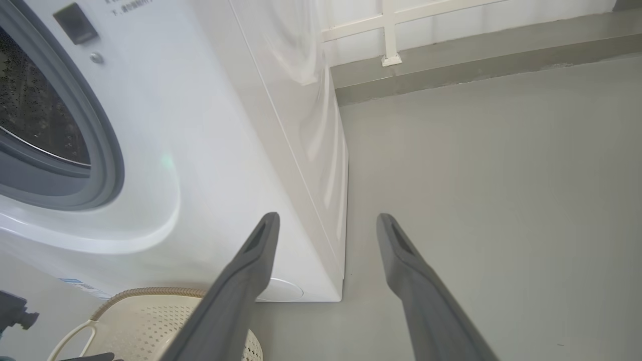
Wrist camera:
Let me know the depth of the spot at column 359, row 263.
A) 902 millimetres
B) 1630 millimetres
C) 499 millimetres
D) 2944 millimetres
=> C) 499 millimetres
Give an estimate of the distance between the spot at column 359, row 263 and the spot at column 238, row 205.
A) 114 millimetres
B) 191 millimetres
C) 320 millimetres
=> C) 320 millimetres
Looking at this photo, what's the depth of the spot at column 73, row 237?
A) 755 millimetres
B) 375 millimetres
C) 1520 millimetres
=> B) 375 millimetres
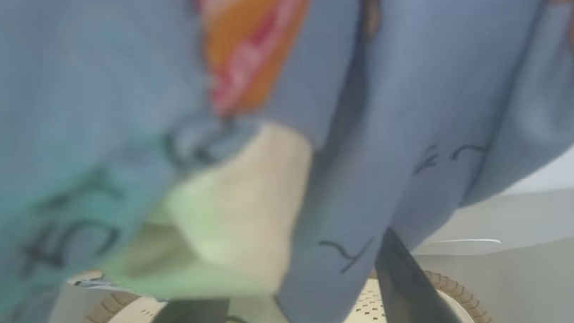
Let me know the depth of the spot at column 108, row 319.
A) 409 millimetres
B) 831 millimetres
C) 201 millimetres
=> C) 201 millimetres
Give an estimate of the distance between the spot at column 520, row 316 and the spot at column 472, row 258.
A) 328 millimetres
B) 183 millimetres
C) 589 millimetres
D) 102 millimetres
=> D) 102 millimetres
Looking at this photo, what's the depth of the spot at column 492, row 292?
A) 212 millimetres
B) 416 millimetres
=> B) 416 millimetres
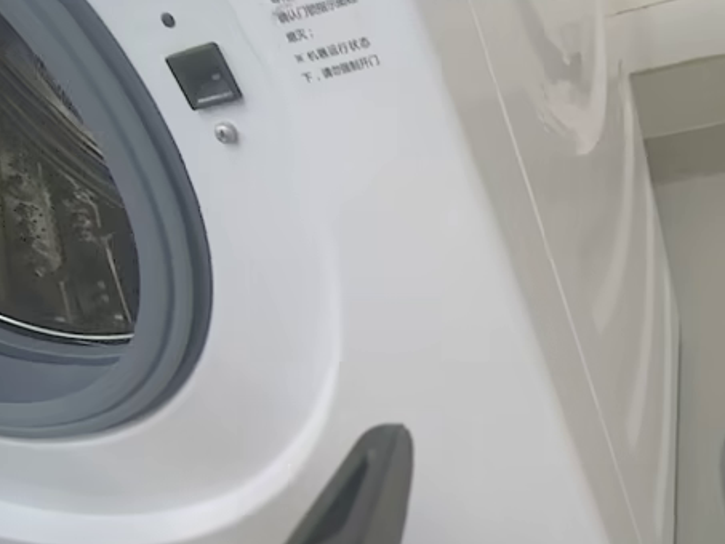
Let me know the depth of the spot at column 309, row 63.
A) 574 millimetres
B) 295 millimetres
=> B) 295 millimetres
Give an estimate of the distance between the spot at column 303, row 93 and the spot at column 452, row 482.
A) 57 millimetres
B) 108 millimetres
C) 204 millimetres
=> C) 204 millimetres
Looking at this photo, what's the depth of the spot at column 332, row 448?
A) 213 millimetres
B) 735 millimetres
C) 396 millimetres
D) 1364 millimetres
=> C) 396 millimetres
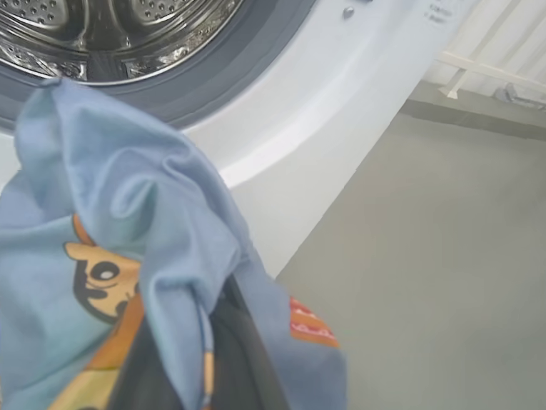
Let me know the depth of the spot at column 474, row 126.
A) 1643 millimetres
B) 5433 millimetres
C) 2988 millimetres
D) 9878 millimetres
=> A) 1643 millimetres
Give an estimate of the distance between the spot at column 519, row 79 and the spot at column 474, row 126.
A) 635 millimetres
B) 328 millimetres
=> B) 328 millimetres
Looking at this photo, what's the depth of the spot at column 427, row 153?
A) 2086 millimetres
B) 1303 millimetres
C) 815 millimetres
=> B) 1303 millimetres
